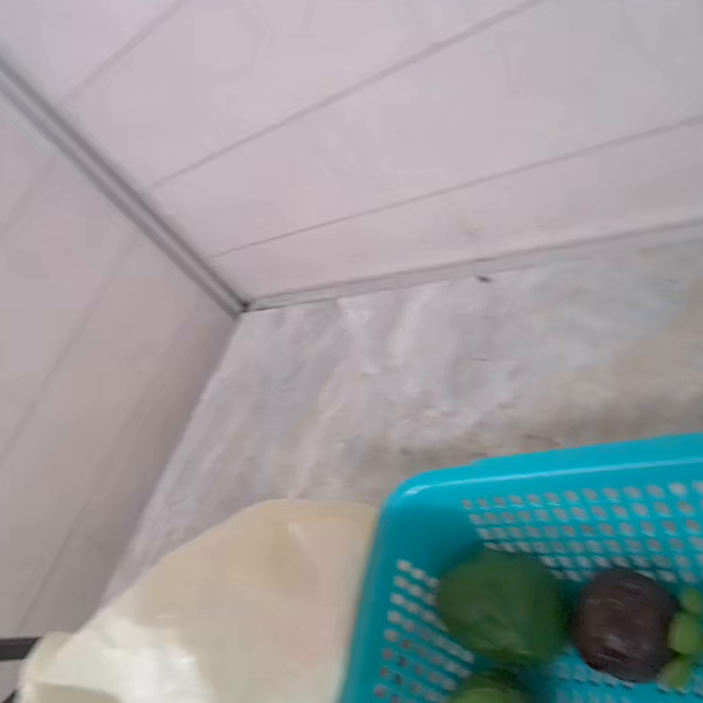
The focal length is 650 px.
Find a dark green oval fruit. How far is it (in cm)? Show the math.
Position in the image: (500, 592)
Edges: (437, 597), (564, 618)
Size in the image = √((564 - 437)² + (618 - 597)²) = 129 px
True size ≈ 7.3 cm
Distance = focal length · true size / size in the image = 650 · 7.3 / 129 = 36.8 cm
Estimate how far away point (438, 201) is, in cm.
60.7
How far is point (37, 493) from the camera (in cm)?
78.7
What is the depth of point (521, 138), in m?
0.51
